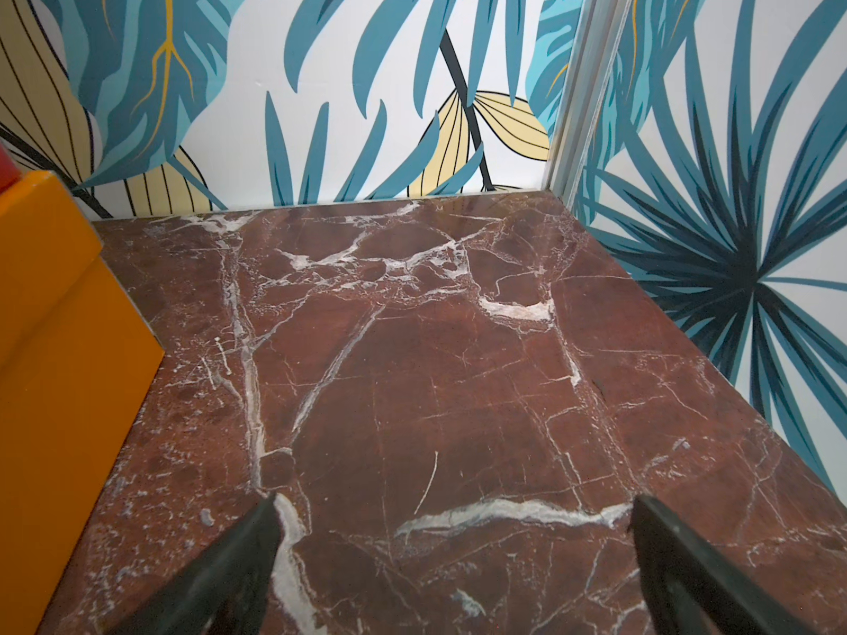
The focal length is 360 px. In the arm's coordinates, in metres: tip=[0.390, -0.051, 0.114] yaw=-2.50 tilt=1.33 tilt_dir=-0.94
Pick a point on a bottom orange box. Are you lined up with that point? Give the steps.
Bottom orange box: at (41, 431)
Spot straight below the gripper: (440, 614)
Offset right in the picture ≈ -0.176 m
Offset up in the picture ≈ 0.044 m
Picture right, in the arm's axes = (cos(yaw), sin(yaw)) = (cos(-2.50), sin(-2.50)) = (-0.801, -0.598)
Picture up, in the arm's axes = (-sin(yaw), cos(yaw)) = (0.598, -0.801)
Move = offset right · picture right + offset up · picture up = -0.176 · (-0.801, -0.598) + 0.044 · (0.598, -0.801) = (0.167, 0.070) m
New position = tip + move = (0.390, -0.051) + (0.167, 0.070) = (0.557, 0.019) m
Distance to move = √(0.167² + 0.070²) = 0.181 m
Lined up (within 0.02 m)? 0.181 ≥ 0.02, so no
